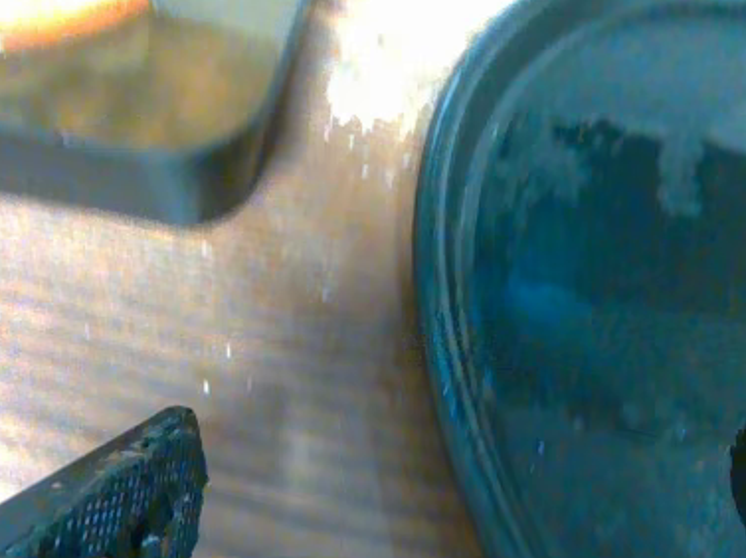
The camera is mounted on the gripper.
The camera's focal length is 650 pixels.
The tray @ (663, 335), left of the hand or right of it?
It's right for the tray @ (663, 335).

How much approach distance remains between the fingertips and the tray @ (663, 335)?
Roughly 8.8 centimetres ahead of the tips.

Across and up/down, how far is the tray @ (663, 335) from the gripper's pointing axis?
Move 5.9 centimetres to the right and 4.5 centimetres down.

